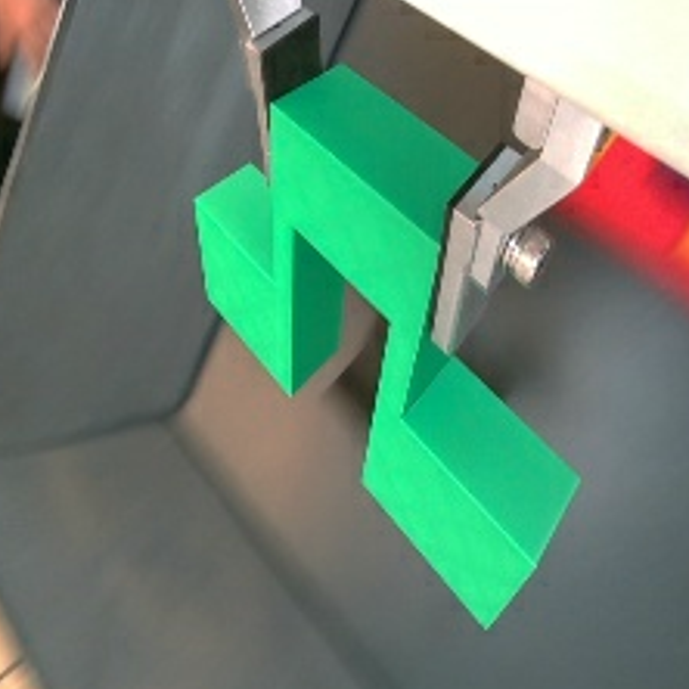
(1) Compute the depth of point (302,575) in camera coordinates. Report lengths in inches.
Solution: Approx. 18.9 in.
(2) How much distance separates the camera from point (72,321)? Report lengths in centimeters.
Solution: Approx. 47.6 cm.
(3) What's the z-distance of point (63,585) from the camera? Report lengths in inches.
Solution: Approx. 17.7 in.
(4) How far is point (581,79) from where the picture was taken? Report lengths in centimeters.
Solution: Approx. 6.6 cm.
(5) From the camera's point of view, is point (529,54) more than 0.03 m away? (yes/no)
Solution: Yes.
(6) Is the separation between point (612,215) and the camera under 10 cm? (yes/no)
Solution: No.
